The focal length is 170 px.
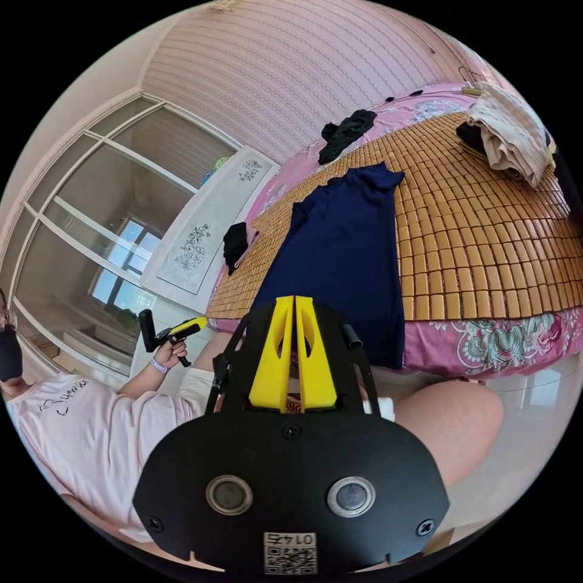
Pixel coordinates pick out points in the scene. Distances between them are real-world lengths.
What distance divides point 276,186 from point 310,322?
1.409 m

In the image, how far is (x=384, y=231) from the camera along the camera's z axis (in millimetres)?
287

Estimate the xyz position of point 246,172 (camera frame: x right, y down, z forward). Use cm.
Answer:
(-40.2, -115.8, 132.3)

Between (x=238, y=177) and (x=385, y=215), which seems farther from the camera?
(x=238, y=177)

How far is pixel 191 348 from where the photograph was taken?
1.078m

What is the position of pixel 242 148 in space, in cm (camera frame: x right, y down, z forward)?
(-48.3, -151.4, 131.6)

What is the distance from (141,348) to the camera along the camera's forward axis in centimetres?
93.6

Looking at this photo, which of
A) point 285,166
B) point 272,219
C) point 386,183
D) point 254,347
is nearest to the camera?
point 254,347

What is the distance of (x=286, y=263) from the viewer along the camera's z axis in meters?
0.493

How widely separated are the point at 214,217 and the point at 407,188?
1.253 meters

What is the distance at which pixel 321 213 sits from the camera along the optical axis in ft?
1.583

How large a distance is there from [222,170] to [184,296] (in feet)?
3.711

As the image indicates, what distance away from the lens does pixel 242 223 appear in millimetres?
939

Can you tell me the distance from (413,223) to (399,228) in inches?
1.08

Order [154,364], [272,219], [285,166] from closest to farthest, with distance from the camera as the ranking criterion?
[154,364]
[272,219]
[285,166]

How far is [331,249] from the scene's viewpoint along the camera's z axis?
1.238ft

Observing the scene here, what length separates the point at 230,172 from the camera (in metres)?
1.239

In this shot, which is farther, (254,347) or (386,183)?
(386,183)

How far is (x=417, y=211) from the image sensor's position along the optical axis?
0.797 feet

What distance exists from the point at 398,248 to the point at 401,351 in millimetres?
171

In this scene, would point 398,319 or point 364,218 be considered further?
point 364,218

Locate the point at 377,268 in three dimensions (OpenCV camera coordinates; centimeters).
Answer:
(15.0, -5.0, 27.0)

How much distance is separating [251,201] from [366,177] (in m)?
1.195
